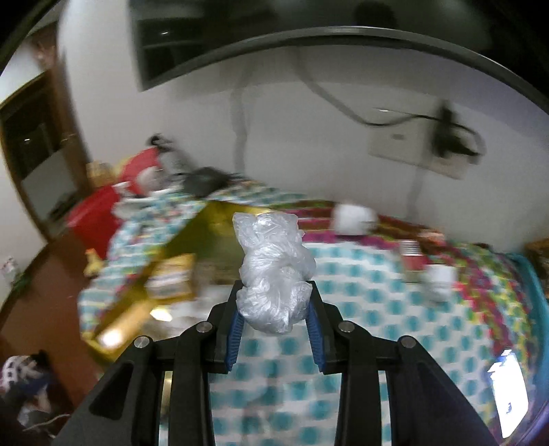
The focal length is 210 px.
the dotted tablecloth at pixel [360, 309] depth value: 24.3 cm.
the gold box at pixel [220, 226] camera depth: 39.1 cm.
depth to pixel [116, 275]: 32.4 cm.
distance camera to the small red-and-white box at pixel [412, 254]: 25.8 cm.
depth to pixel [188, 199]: 47.4 cm.
